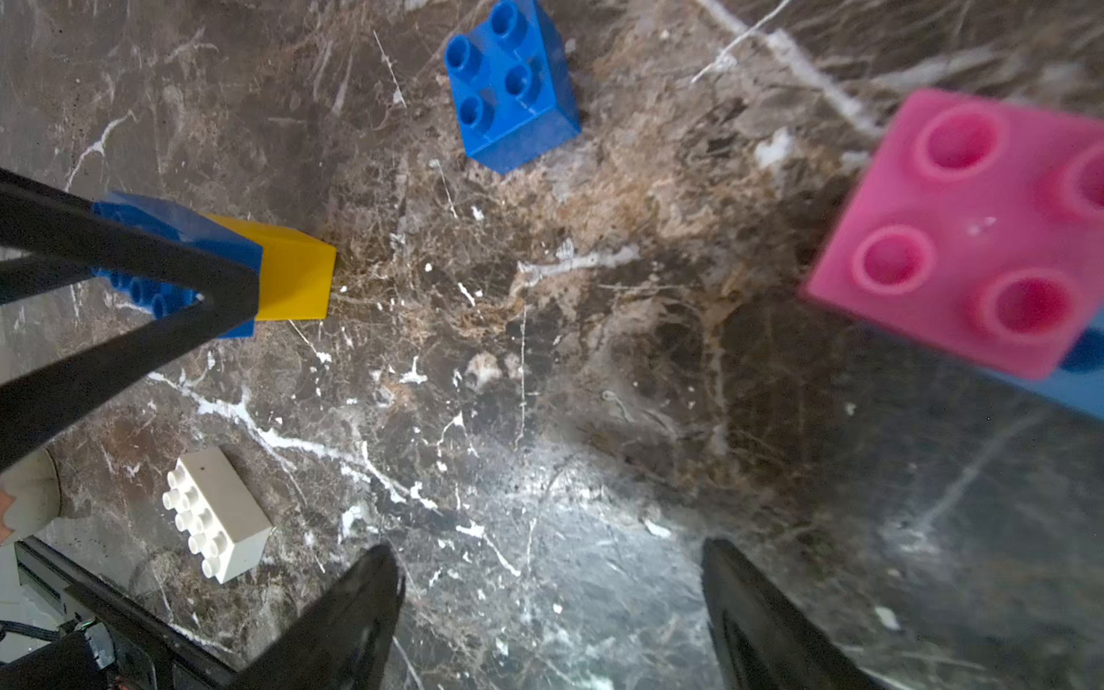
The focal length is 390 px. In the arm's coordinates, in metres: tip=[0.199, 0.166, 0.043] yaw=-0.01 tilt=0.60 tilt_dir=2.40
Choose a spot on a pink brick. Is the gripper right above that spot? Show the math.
Pink brick: at (967, 232)
Spot straight below the gripper: (602, 500)
Gap right in the image: about 0.068 m
Gap up in the image: about 0.069 m
Image right, in the arm's axes = (cos(yaw), sin(yaw)) = (cos(-0.01), sin(-0.01)) = (1.000, -0.010)
Image up, in the arm's axes = (-sin(yaw), cos(yaw)) = (0.010, 1.000)
Move = gap right * image right + gap up * image up = 0.068 * (1.000, -0.010) + 0.069 * (0.010, 1.000) = (0.069, 0.068) m
New position = tip + move = (0.199, 0.166) + (0.069, 0.068) = (0.268, 0.234) m
Length of the move = sqrt(0.069^2 + 0.068^2) = 0.097 m
Lined up (within 0.02 m)? 0.097 >= 0.02, so no
